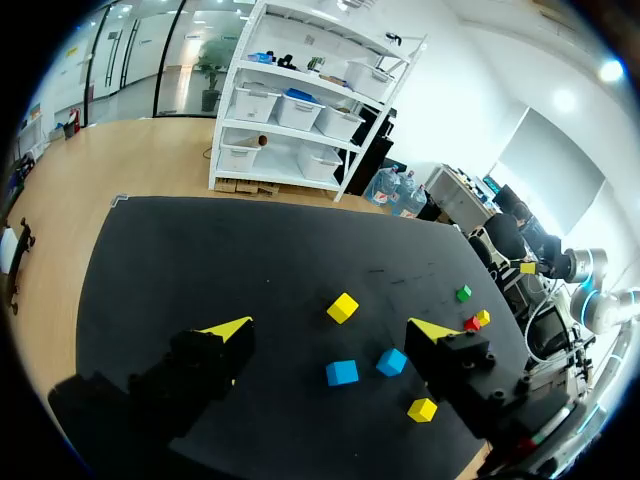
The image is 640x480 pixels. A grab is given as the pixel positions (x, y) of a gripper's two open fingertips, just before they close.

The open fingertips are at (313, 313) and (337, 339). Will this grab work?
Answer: No

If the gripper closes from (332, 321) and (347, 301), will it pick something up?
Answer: Yes

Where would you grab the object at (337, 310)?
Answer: [[327, 299], [351, 322]]

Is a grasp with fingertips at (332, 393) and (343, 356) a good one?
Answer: Yes

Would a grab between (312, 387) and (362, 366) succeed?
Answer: Yes

